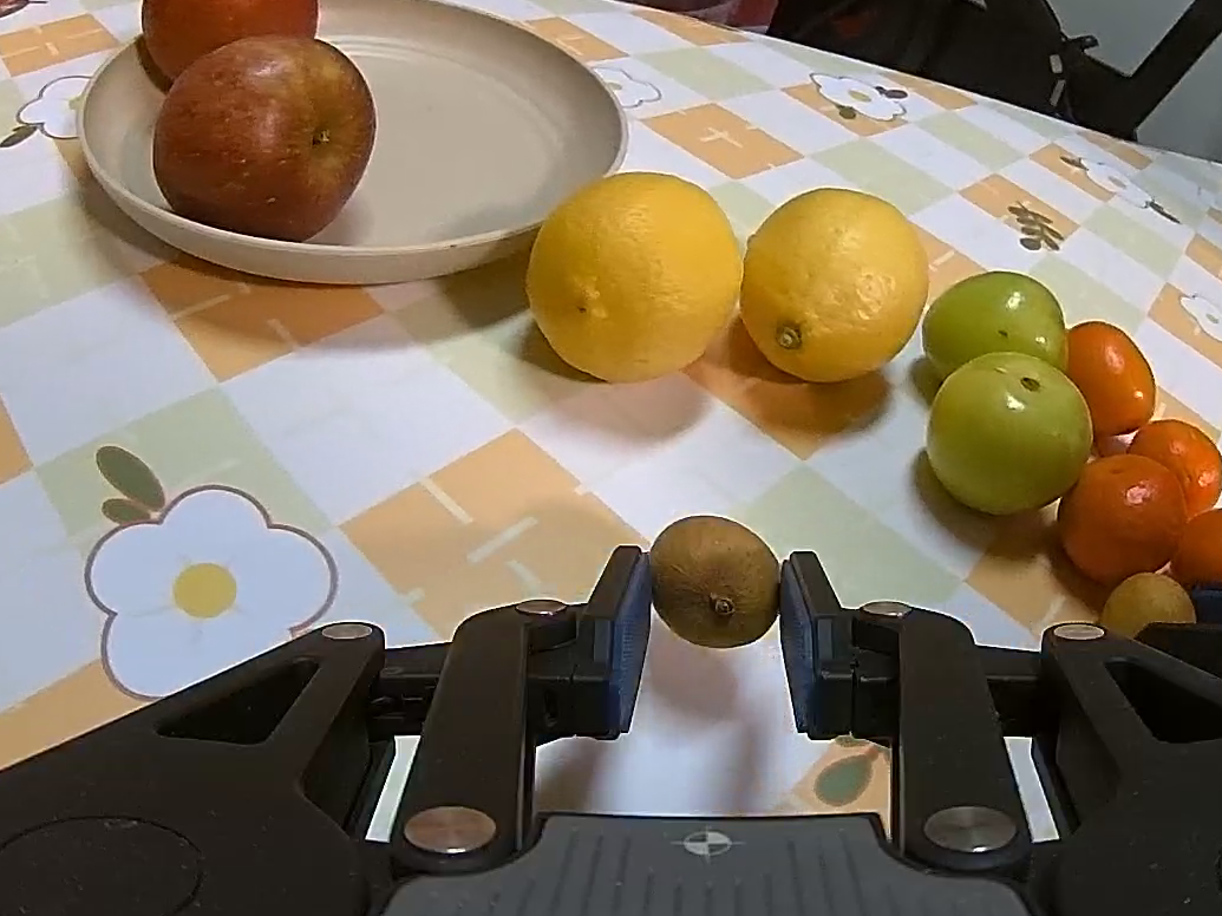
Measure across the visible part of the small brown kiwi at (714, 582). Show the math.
True size: about 2.3 cm
Edges: (714, 516), (714, 648)
Apparent size = 648 - 516 = 132 px
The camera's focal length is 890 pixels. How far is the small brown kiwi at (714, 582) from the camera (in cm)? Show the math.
Distance from the camera = focal length * true size / apparent size = 890 * 2.3 / 132 = 15.5 cm
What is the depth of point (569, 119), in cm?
33.1
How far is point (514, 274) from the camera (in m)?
0.269
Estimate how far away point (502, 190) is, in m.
0.294
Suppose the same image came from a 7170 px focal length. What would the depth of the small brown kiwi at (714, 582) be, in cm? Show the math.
Distance from the camera = focal length * true size / apparent size = 7170 * 2.3 / 132 = 124.9 cm
